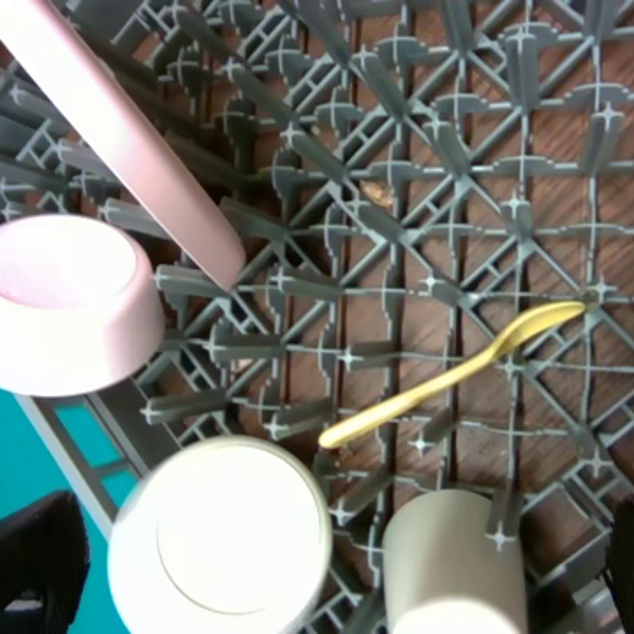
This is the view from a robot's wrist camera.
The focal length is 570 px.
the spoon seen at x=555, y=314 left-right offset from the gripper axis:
11.2 centimeters right
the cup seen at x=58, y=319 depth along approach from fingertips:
19.9 centimeters
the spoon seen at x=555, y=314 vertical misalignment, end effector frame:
5.6 centimeters down
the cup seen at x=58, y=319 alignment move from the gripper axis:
15.2 centimeters left and 5.6 centimeters down
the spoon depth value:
30.7 centimeters
